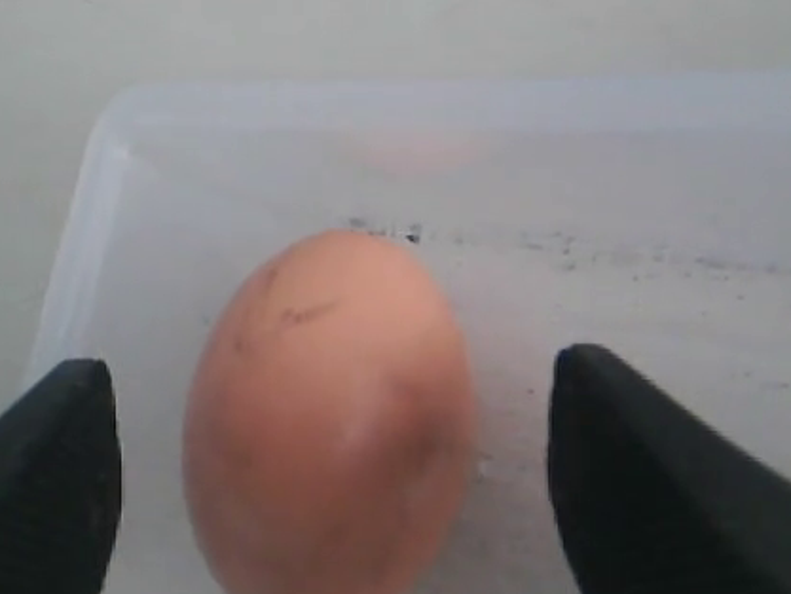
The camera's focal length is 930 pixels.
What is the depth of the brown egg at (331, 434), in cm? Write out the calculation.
Physical span ≈ 4.2 cm
Opposite edges: (183, 434), (477, 434)
Apparent span = 477 - 183 = 294 px
Depth = focal length * physical span / apparent span = 930 * 4.2 / 294 = 13.3 cm
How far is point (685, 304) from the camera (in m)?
0.14
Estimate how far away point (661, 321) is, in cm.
14.4
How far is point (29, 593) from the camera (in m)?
0.09
